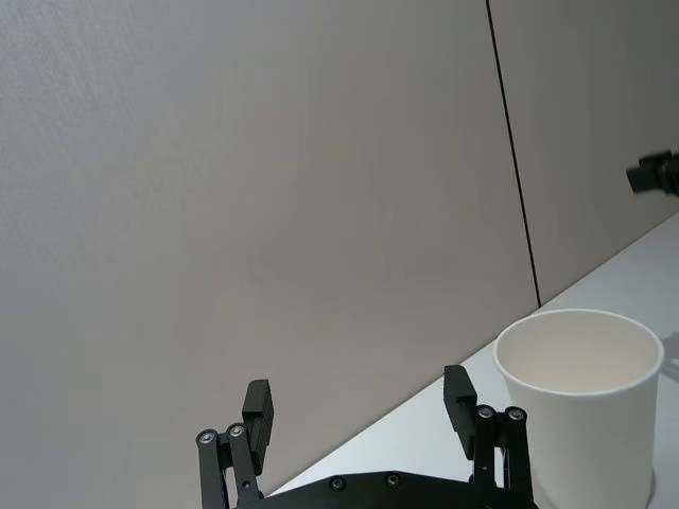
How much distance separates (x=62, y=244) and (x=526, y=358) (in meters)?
0.311

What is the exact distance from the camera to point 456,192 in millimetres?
410

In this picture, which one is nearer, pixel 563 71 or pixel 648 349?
pixel 648 349

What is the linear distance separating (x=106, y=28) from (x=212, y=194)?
120 mm

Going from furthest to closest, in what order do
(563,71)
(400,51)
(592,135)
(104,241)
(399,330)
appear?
(592,135), (563,71), (399,330), (400,51), (104,241)

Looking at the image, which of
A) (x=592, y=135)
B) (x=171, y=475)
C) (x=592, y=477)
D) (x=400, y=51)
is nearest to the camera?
(x=592, y=477)

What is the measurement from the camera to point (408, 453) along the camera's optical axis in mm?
358

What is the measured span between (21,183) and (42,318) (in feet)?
0.276

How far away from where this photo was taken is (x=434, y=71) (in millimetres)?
378

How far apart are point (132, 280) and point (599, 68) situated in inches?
21.41

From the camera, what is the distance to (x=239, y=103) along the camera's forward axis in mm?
301

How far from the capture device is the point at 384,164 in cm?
36.7

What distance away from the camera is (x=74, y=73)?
0.827ft

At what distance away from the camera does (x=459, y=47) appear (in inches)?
15.25

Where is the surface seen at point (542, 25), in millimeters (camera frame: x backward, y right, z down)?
(-432, 210, -232)

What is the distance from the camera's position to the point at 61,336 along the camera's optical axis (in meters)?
0.267

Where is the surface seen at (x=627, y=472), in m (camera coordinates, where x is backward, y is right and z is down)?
(-0.229, 0.158, 0.124)

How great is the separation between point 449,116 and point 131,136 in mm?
273

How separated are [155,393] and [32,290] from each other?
0.107 m

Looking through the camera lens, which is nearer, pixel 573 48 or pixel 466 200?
pixel 466 200

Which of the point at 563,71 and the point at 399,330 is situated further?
the point at 563,71

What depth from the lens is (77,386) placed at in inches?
10.86

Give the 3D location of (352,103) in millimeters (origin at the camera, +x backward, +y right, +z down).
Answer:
(-344, 9, -119)
